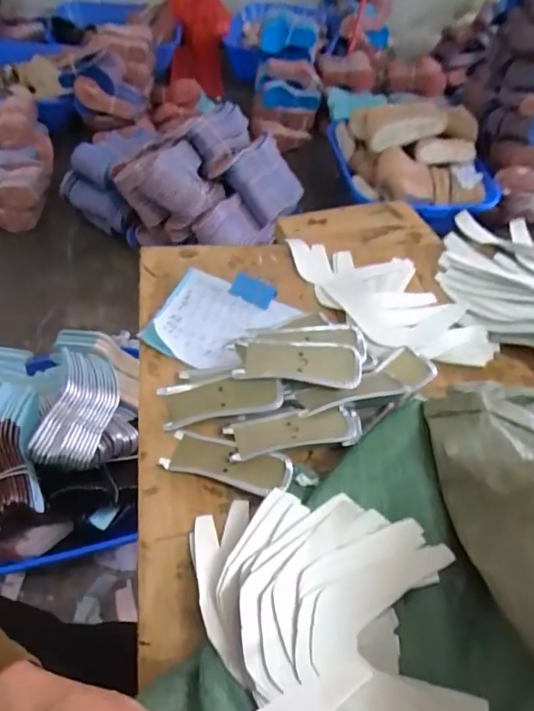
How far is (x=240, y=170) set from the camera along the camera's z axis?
73.04 inches

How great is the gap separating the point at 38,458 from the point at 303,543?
61.7 centimetres

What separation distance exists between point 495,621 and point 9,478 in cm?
74.9

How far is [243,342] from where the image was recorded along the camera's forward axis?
20.21 inches

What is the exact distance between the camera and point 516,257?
73.1cm

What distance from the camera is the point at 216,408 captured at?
478mm

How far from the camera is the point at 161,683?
313 mm

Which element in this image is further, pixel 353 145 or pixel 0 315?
pixel 353 145

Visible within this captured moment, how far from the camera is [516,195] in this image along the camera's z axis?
212.1 cm

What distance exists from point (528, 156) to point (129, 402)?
1736 millimetres

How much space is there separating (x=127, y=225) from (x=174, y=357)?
4.262 feet

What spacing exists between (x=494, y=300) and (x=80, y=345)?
834 millimetres

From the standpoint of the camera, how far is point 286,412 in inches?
18.76

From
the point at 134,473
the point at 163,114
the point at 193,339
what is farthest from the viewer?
the point at 163,114

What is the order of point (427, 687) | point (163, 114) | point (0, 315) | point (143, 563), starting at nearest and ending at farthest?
point (427, 687), point (143, 563), point (0, 315), point (163, 114)

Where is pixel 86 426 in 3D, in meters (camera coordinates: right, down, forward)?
(-0.335, 0.136, 0.877)

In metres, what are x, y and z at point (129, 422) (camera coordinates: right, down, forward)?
(-0.296, 0.149, 1.021)

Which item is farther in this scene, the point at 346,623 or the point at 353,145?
the point at 353,145

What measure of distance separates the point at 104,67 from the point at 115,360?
4.215ft

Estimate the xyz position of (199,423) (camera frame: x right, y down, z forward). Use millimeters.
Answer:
(-68, 70, 479)

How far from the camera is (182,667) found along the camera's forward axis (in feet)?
1.053

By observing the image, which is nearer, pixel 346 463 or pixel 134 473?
pixel 346 463

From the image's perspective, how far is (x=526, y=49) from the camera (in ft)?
6.645
